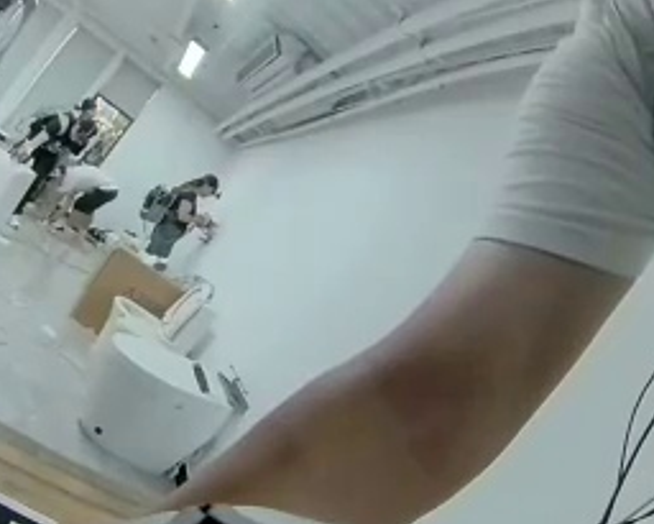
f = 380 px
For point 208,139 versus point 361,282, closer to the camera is point 361,282.
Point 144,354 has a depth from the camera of 1.51 m.
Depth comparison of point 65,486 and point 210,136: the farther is point 210,136.
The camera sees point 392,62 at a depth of 2.26 m.
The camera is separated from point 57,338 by 1.82 m.
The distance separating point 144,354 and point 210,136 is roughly 3.76 m.
